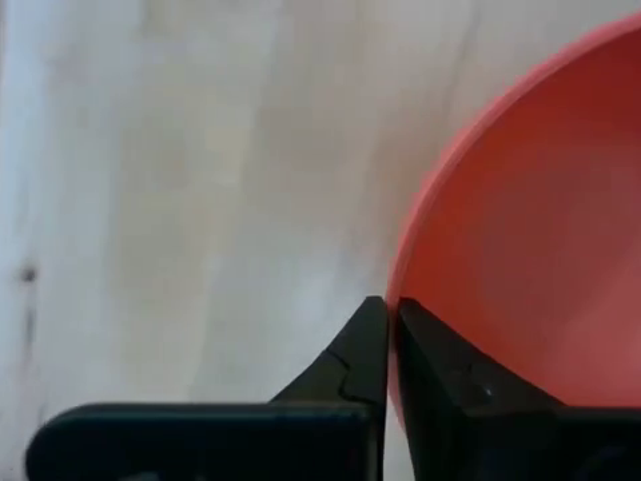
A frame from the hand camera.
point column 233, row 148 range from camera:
17 cm
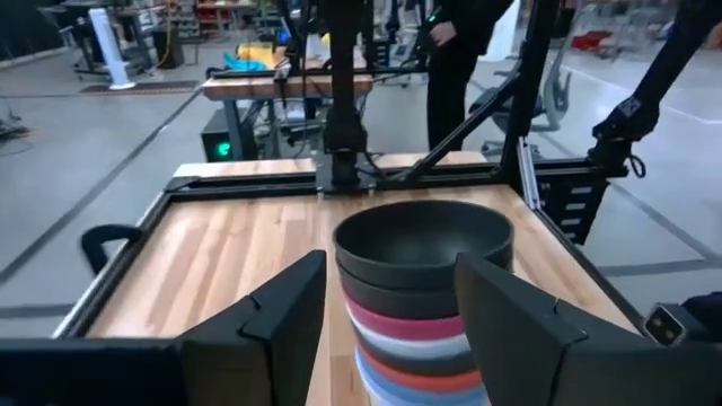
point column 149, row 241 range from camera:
65 cm
